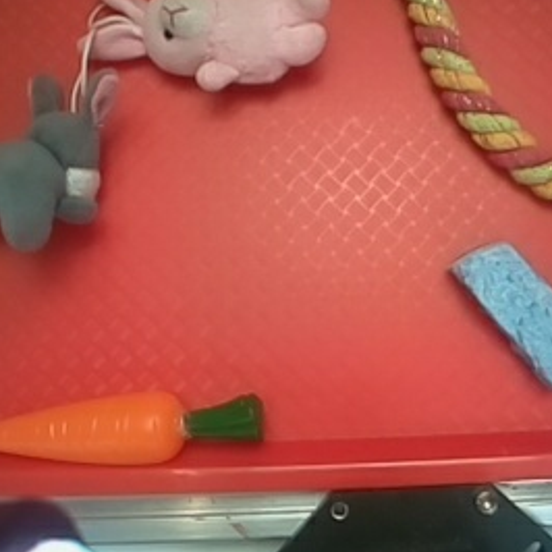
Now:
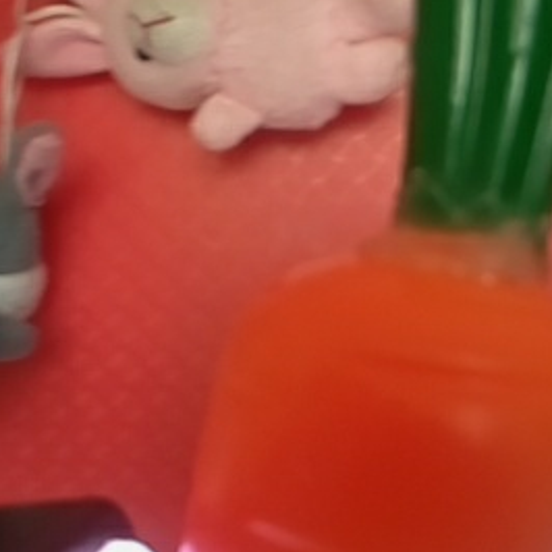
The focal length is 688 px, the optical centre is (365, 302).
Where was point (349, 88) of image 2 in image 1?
[289, 51]
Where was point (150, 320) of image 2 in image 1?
[165, 214]
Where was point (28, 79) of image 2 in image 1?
[94, 61]
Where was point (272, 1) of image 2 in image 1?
[244, 4]
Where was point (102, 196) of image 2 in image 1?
[137, 135]
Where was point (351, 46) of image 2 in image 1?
[290, 28]
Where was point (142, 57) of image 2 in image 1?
[168, 35]
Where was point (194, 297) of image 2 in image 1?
[194, 199]
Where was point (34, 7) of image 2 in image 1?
[99, 18]
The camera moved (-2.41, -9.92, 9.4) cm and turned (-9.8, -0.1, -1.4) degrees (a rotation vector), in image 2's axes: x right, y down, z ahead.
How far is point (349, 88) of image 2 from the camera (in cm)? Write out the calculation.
In image 1: (289, 51)
Lens distortion: small
Corrected for the turn = (289, 51) rotated by (9.8, 0.1, 1.4) degrees = (292, -95)
Parallax in y = -95 - 88 = -183 px
Pixels from centre = -95 - 302 = -397 px
Depth = (focal length * move down - pixels from centre * move ahead) / parallax = (688 * (-9.92) - (-397) * 9.4) / (-183) = (-6824.96 - (-3731.8)) / (-183) = -3093.16 / (-183) = 16.9 cm
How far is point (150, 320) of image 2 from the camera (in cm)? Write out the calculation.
In image 1: (165, 214)
Lens distortion: small
Corrected for the turn = (165, 214) rotated by (9.8, 0.1, 1.4) degrees = (162, 85)
Parallax in y = 85 - 320 = -235 px
Pixels from centre = 85 - 302 = -217 px
Depth = (focal length * move down - pixels from centre * move ahead) / parallax = (688 * (-9.92) - (-217) * 9.4) / (-235) = (-6824.96 - (-2039.8)) / (-235) = -4785.16 / (-235) = 20.4 cm
